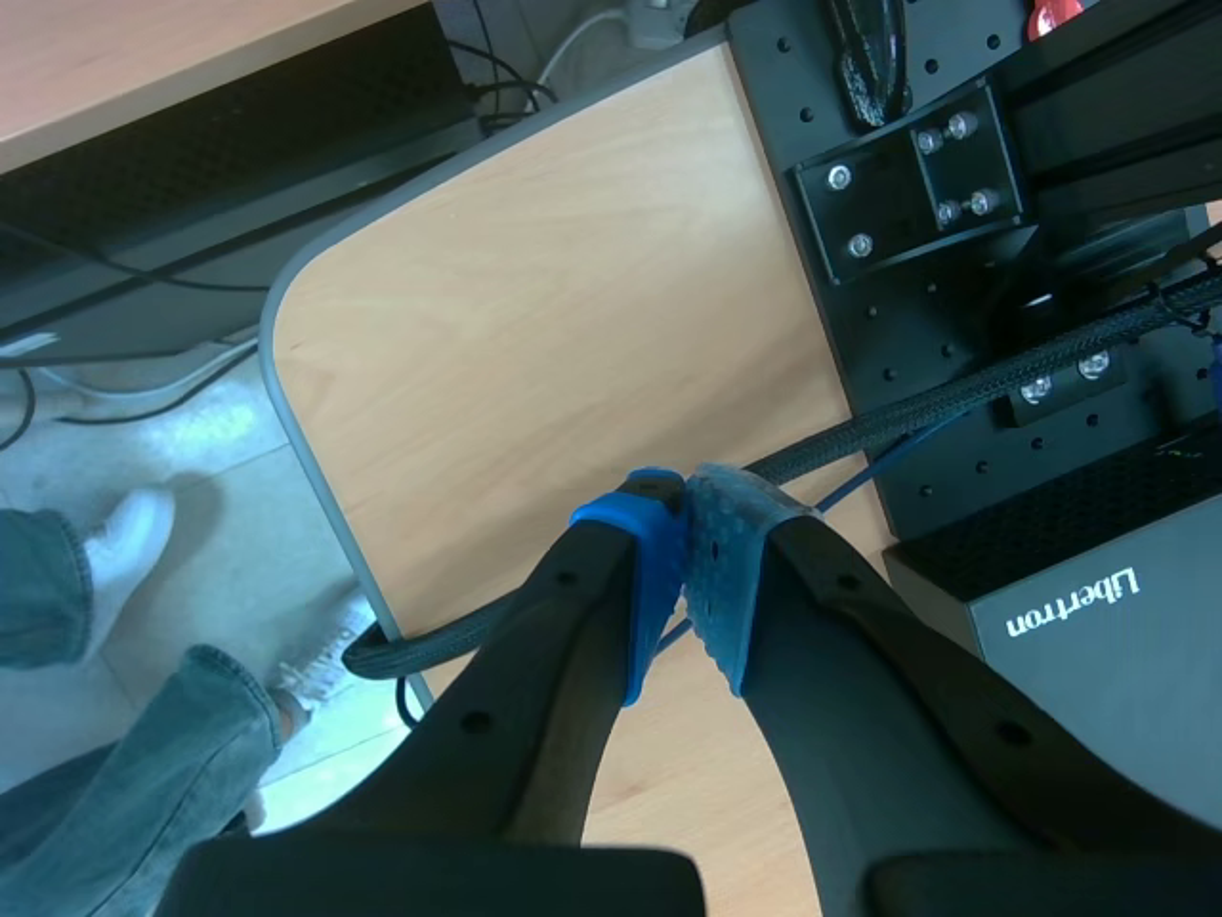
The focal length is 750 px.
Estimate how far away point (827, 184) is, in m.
0.319
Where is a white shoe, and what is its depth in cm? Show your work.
Location: (115, 535)
Opposite edges: (85, 548), (139, 583)
Size in pixels = √((139 − 85)² + (583 − 548)²) = 64 px
Actual size ≈ 7.3 cm
Depth = focal length × actual size ÷ size in pixels = 750 × 7.3 ÷ 64 = 85.5 cm
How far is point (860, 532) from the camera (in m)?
0.367
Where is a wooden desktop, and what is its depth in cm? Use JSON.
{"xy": [556, 325], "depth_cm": 33.4}
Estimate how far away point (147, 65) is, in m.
0.312
